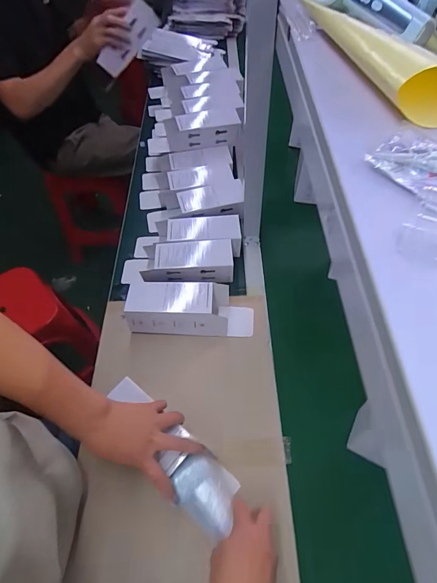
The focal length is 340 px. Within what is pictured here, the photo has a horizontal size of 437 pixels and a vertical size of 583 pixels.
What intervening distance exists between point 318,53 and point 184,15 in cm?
163.5

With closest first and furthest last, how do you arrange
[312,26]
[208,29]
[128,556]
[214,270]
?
[312,26] → [128,556] → [214,270] → [208,29]

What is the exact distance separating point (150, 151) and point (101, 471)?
867mm

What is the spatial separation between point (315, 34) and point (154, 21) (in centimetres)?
92.3

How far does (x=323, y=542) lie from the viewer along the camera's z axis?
37.92 inches

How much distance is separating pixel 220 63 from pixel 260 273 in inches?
28.98

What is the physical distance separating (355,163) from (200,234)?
0.55 m

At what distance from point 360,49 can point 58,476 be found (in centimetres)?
62.8

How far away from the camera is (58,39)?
49.38 inches

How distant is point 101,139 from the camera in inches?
54.08

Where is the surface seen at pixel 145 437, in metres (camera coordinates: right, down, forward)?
(-0.097, 0.202, 0.478)

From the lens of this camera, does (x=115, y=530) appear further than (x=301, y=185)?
No

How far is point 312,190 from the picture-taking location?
2.959 feet

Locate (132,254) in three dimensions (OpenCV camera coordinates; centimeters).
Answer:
(-20.0, -8.6, 83.7)

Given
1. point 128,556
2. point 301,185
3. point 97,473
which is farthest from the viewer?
point 301,185

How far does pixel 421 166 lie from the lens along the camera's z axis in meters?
0.24

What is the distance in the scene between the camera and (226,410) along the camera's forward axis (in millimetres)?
743

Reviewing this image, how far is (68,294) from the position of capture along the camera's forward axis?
185.7cm

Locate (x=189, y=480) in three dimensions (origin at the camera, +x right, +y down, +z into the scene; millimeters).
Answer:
(-40, 277, 504)

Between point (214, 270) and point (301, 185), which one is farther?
point (301, 185)

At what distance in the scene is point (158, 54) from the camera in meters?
1.29

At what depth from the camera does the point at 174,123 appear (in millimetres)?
938

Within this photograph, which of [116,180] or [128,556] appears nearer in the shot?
[128,556]
